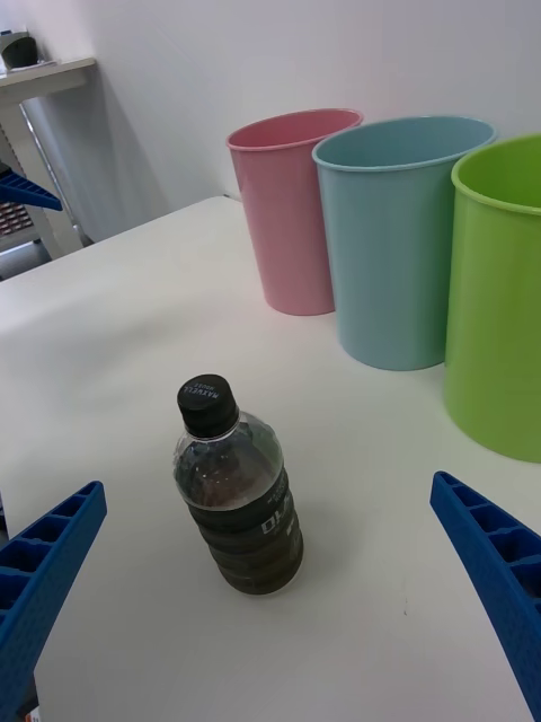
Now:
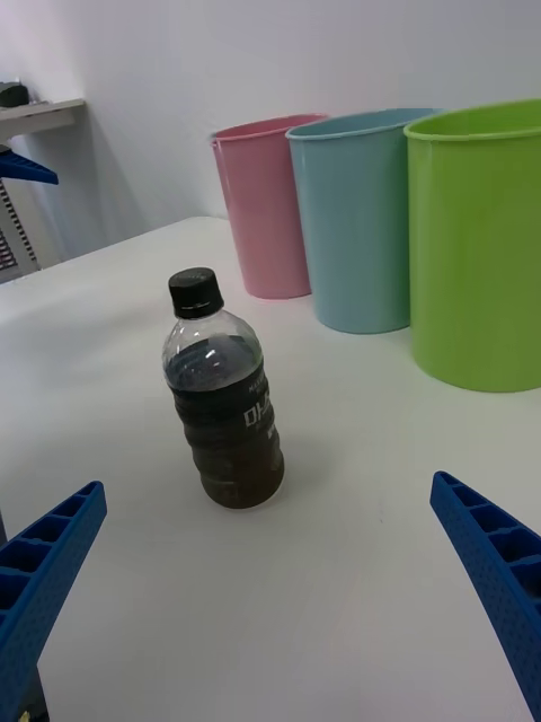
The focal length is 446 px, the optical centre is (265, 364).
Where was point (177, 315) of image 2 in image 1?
[189, 432]
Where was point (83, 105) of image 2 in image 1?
[95, 64]
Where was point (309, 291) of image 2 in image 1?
[334, 309]
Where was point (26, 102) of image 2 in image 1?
[34, 58]
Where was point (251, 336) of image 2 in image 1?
[270, 443]
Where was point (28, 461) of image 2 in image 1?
[42, 511]
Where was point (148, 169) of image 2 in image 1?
[163, 140]
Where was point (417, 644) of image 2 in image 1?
out of view
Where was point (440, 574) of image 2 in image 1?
[467, 705]
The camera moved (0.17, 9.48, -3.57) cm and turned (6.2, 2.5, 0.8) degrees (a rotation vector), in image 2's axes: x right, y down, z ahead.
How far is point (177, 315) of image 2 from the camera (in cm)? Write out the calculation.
Match in image 1: (189, 432)
Lens distortion: small
Without the rotation = (189, 432) rotated by (-6.2, -2.5, -0.8) degrees = (168, 484)
Parallax in y = 484 - 315 = 169 px
Pixels from centre = 484 - 364 = 120 px
Depth = (focal length * move down - pixels from centre * move ahead) / parallax = (446 * 9.48 - 120 * (-3.57)) / 169 = (4228.08 - (-428.4)) / 169 = 4656.48 / 169 = 27.6 cm
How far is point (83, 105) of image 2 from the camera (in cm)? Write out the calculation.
Match in image 1: (95, 64)
Lens distortion: too large to triangulate
Depth ≈ 150.4 cm
